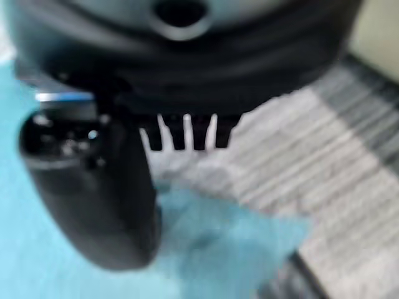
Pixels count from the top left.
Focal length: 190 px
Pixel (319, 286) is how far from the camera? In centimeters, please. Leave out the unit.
16.0
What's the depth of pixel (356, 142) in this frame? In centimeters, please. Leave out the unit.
19.2
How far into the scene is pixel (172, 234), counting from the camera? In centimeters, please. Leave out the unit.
18.7
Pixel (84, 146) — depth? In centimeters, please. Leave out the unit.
6.0
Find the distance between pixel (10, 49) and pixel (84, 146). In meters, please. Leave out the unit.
0.429
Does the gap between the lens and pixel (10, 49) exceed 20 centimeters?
yes
